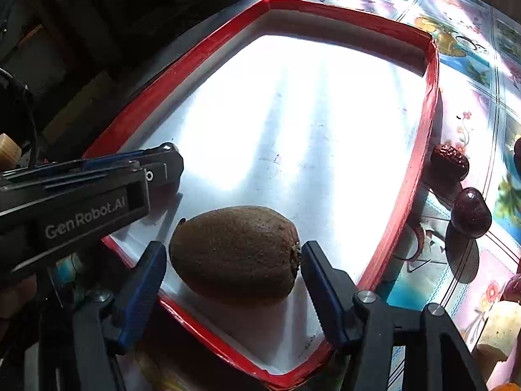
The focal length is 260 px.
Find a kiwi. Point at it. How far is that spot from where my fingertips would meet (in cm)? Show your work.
Where the fingertips would meet: pixel (234, 252), depth ≈ 12.9 cm
Kiwi: pixel (238, 255), depth ≈ 9.8 cm
Forward = object depth - fingertip depth = 9.8 - 12.9 = -3.1 cm
Right of the fingertips ≈ 0.1 cm
Down from the fingertips ≈ -0.8 cm
Total distance = sqrt(forward^2 + right^2 + down^2) = sqrt((-3.1)^2 + 0.1^2 + (-0.8)^2) = 3.2 cm
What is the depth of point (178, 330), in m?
0.12
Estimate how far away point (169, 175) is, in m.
0.16
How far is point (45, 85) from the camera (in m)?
1.37
